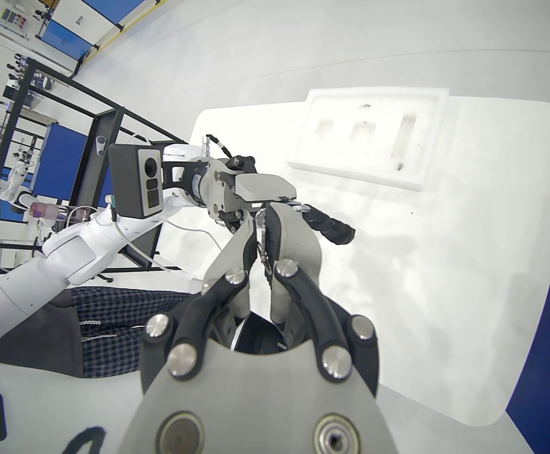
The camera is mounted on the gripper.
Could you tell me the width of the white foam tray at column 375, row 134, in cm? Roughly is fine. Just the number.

30

